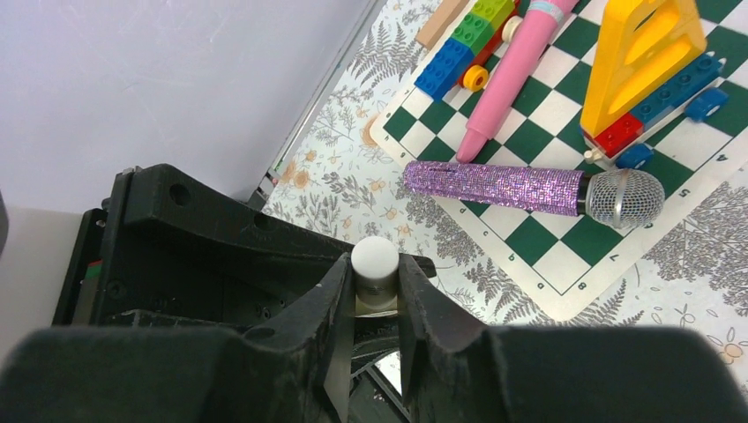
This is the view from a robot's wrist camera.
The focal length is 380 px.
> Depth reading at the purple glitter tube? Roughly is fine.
34 cm
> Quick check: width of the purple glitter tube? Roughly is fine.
4 cm
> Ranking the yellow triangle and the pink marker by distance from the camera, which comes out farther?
The pink marker
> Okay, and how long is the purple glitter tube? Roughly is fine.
18 cm
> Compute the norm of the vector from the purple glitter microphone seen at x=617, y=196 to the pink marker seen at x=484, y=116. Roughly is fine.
15 cm
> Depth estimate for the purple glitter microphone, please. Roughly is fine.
30 cm
